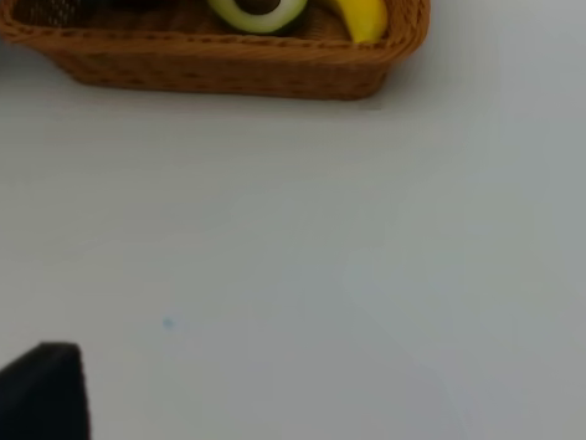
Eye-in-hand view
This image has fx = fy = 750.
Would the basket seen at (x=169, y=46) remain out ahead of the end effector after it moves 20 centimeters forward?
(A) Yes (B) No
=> A
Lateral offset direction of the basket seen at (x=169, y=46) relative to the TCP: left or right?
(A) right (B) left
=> B
